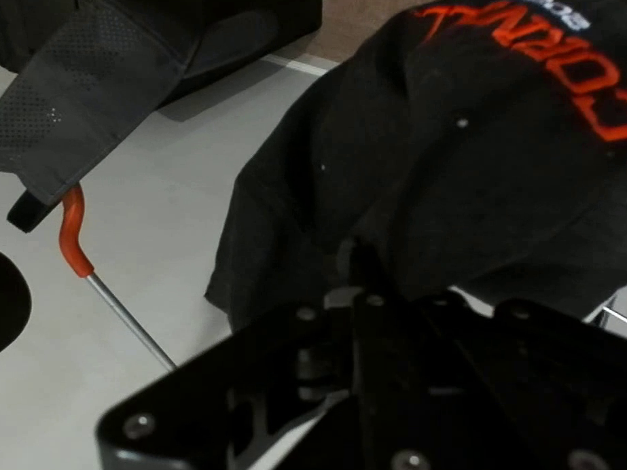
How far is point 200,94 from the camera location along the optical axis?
1.384 metres

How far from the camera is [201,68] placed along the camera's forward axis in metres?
0.417

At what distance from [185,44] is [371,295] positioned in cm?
35.5

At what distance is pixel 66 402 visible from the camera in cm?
66.7

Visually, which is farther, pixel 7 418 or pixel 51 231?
pixel 51 231

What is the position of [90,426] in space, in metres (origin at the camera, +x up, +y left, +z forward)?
(-0.252, 0.293, 0.642)

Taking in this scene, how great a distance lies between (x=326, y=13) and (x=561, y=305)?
150.2cm

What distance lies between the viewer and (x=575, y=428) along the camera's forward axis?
0.252ft

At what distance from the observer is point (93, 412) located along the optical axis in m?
0.658

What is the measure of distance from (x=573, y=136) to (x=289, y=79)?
141.2 centimetres

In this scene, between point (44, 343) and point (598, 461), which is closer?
point (598, 461)

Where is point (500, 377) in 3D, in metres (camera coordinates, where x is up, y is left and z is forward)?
(-0.026, -0.034, 0.092)

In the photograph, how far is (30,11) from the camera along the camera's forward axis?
106.0 cm

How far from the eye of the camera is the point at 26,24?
1090 mm

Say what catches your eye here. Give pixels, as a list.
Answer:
- mesh cap (79, 103)

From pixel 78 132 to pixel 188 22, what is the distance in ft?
0.463

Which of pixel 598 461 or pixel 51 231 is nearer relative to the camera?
pixel 598 461

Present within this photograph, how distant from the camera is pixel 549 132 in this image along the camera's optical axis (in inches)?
4.86
